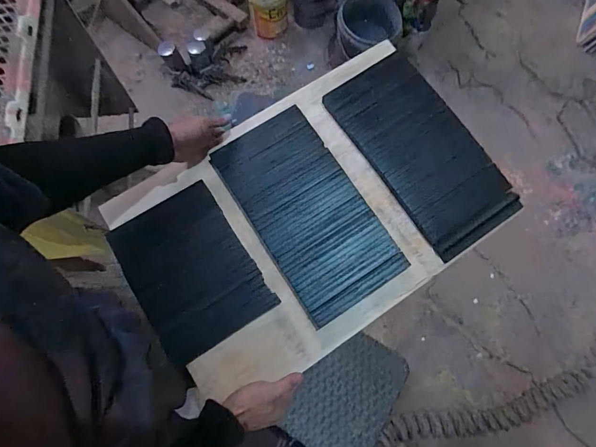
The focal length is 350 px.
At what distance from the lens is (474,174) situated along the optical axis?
58.9cm

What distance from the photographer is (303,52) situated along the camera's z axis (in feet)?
5.985

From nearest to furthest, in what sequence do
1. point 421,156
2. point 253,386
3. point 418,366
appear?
point 253,386 → point 421,156 → point 418,366

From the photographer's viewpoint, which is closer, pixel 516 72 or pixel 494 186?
pixel 494 186

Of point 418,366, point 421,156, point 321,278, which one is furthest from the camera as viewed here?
point 418,366

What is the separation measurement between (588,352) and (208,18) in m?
2.299

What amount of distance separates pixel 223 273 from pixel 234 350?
0.399 feet

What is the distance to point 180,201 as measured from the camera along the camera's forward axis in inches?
22.58

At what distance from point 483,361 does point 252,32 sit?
6.131 feet

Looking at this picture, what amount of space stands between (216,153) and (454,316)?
123.5 centimetres

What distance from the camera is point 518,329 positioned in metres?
1.406

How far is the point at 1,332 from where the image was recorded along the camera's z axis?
0.242 meters

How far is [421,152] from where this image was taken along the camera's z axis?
0.603m

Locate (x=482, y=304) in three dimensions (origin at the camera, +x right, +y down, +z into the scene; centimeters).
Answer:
(75.6, 33.2, 142.1)

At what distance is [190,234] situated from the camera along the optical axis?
1.840ft

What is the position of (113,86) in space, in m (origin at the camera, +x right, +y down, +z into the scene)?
(-0.475, -0.353, 0.900)

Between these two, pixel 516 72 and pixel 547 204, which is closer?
pixel 547 204

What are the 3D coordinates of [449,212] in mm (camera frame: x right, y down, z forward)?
(253, -19, 582)

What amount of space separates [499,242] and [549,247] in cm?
19.5

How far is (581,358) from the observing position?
1.333 meters

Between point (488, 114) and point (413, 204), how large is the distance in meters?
1.524

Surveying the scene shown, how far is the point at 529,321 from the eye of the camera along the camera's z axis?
1418 mm

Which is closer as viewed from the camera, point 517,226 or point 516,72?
point 517,226
